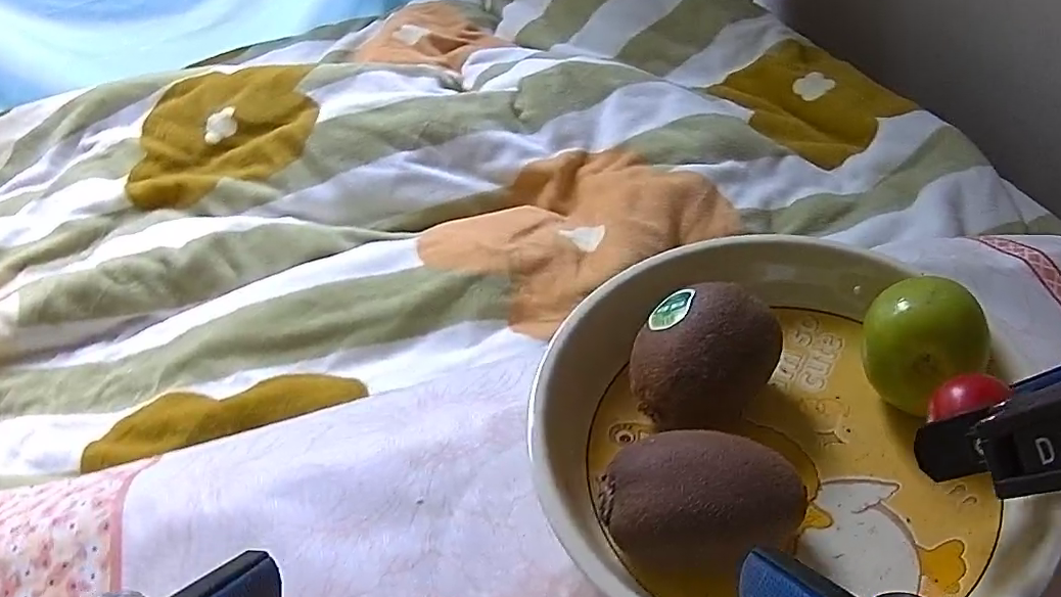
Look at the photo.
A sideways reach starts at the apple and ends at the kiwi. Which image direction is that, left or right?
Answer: left
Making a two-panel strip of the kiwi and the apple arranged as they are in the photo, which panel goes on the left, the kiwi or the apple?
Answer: the kiwi
